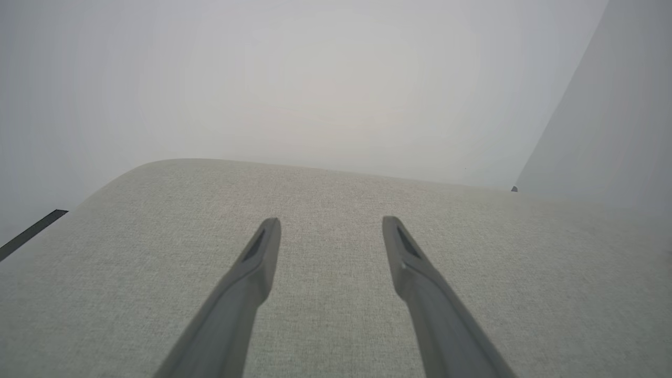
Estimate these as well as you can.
Is the camera more than 700 mm away from pixel (x=353, y=194)?
Nope
Assess if pixel (x=107, y=175) is at a larger distance from the camera than pixel (x=207, y=22).
Yep
How far off is pixel (x=142, y=98) from whoever took this picture, in mm? Roughly is fine. Use a full sentence.
The distance from the camera to pixel (x=142, y=98) is 624 mm.
Need depth of pixel (x=238, y=224) from the camera. I need it in mm. Roughly is fine. Use a full sentence.
The distance from the camera to pixel (x=238, y=224) is 297 mm.
Compare the depth of pixel (x=233, y=174) and pixel (x=624, y=208); which is closer to the camera? Use a full sentence.
In the comparison between pixel (x=233, y=174) and pixel (x=624, y=208), the closer to the camera is pixel (x=233, y=174).
